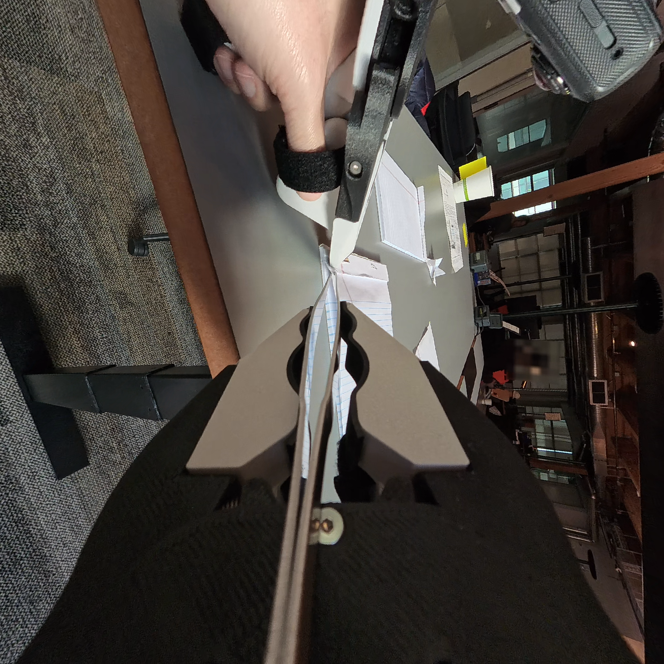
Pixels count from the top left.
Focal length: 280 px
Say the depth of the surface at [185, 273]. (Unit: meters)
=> 0.160
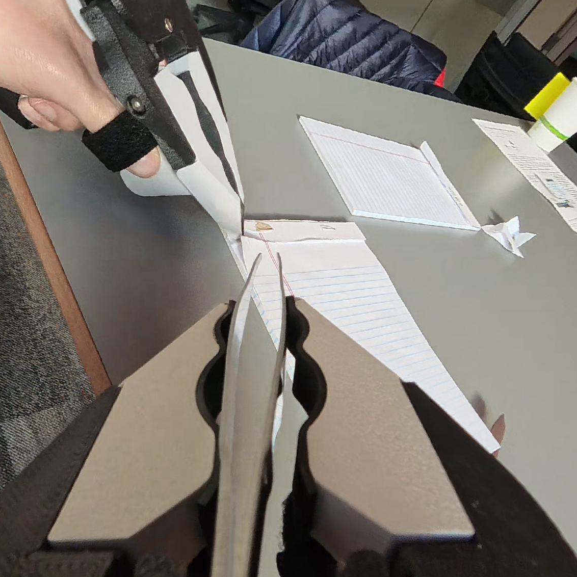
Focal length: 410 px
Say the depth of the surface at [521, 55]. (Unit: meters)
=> 1.718
